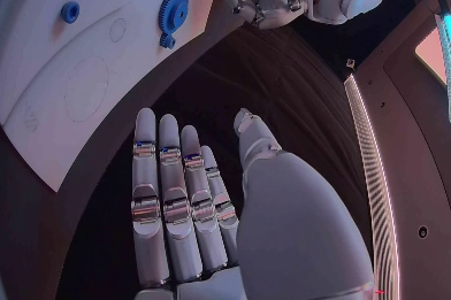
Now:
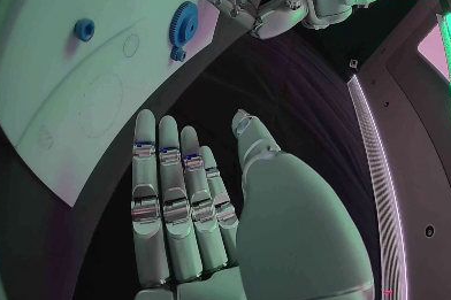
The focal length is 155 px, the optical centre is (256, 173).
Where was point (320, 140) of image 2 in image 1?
[314, 138]
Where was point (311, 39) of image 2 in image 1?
[308, 37]
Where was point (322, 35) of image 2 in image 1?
[319, 32]
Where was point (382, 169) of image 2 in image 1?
[376, 168]
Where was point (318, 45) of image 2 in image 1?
[315, 42]
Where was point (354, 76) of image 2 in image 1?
[351, 76]
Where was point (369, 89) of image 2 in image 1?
[366, 89]
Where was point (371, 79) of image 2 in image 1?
[367, 80]
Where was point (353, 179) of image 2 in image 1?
[347, 178]
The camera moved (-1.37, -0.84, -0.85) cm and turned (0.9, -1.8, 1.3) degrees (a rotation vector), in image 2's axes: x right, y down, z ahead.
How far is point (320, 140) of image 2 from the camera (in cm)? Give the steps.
Match in image 1: (314, 138)
Lens distortion: too large to triangulate
Estimated depth ≈ 111.3 cm
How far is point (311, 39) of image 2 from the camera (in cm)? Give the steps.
Match in image 1: (308, 37)
Lens distortion: too large to triangulate
Estimated depth ≈ 211.4 cm
